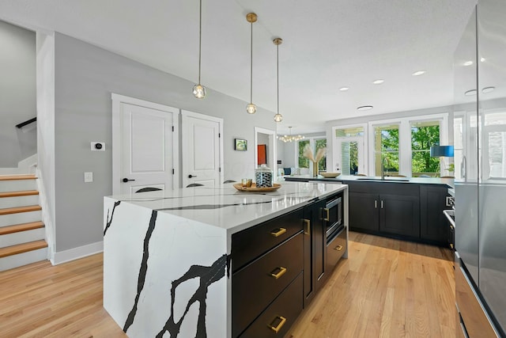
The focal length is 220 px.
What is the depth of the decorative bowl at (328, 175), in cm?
401.6
